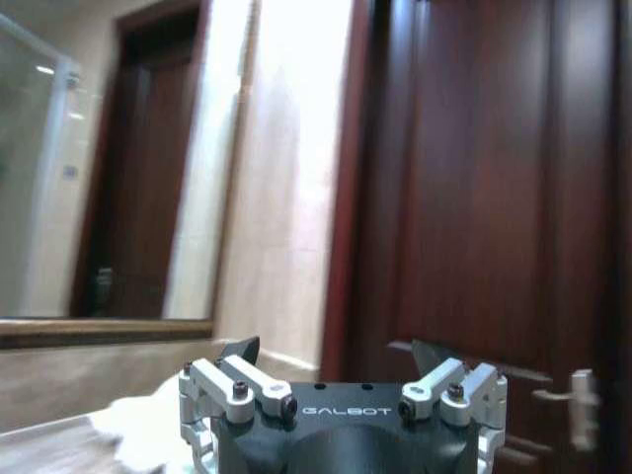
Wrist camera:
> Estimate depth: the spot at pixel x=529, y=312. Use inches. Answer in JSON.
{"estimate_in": 32.7}
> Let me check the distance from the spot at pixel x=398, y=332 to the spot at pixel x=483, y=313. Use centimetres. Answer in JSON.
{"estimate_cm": 23.6}
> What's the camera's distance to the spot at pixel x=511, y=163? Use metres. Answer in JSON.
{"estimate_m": 0.903}
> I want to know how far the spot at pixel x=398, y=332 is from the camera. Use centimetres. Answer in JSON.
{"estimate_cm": 96.5}
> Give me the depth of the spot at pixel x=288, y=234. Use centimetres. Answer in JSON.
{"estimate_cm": 107.2}
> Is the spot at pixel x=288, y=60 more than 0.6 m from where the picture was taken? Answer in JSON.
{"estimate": true}
